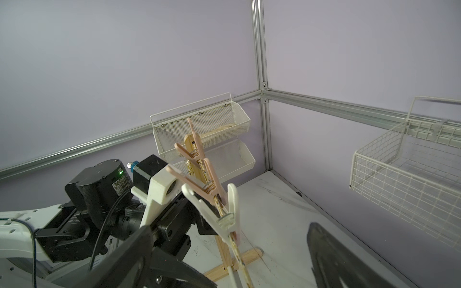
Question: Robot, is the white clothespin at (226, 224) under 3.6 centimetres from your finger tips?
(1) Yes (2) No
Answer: (2) No

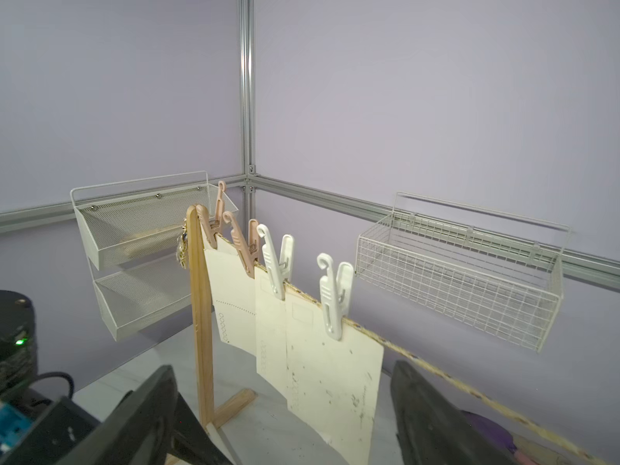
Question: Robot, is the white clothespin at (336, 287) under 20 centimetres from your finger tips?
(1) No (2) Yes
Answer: (2) Yes

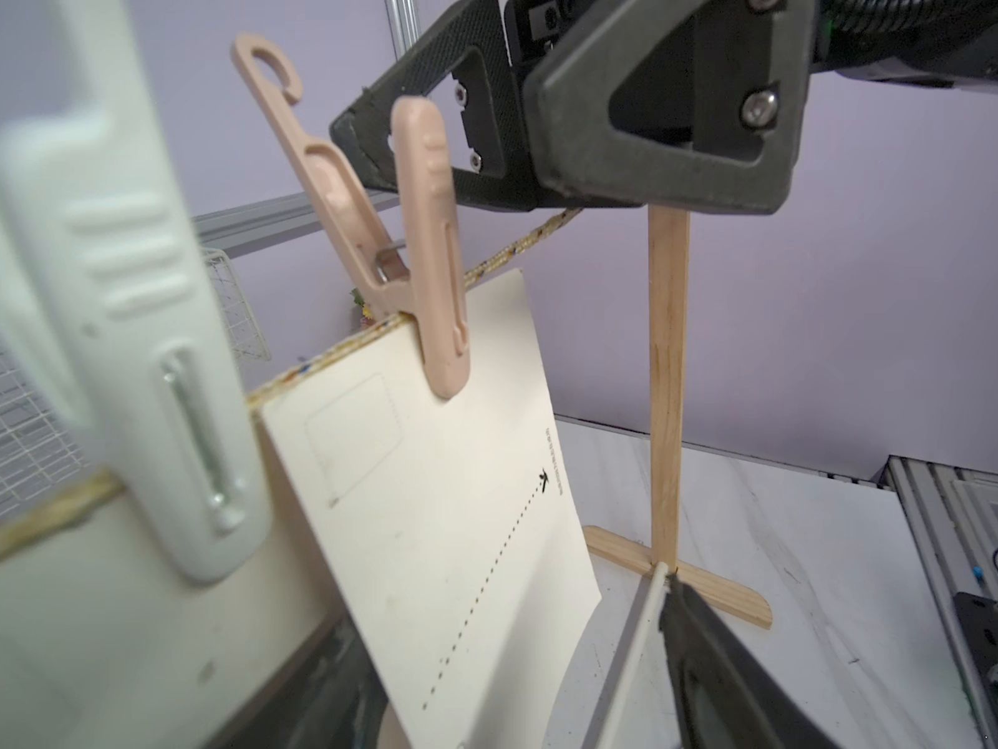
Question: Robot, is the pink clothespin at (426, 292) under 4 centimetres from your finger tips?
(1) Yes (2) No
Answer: (2) No

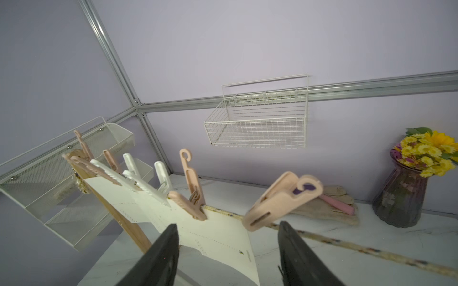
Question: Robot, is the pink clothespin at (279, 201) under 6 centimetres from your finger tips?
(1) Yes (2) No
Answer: (1) Yes

